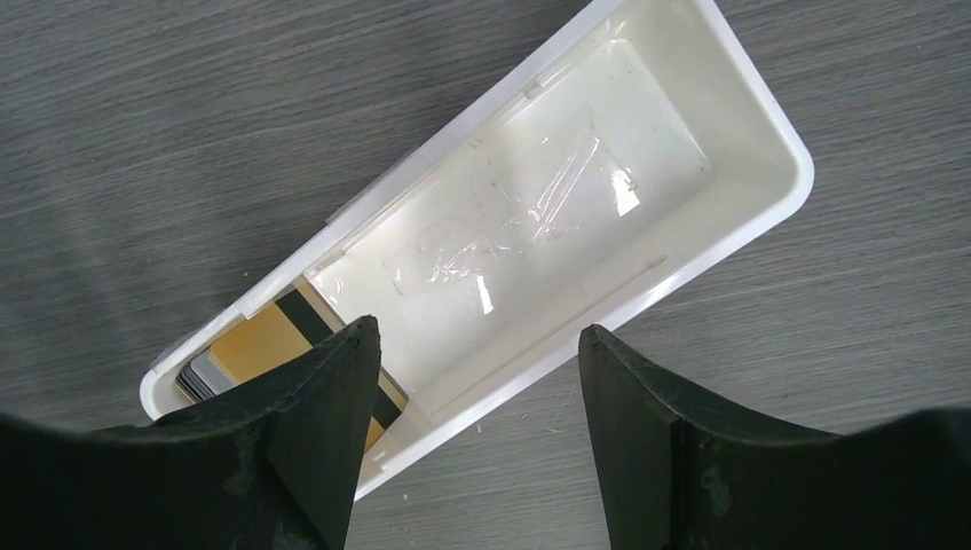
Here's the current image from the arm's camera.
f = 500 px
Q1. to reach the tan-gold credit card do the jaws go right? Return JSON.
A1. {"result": false}

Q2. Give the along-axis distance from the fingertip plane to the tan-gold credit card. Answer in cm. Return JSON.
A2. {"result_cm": 3.4}

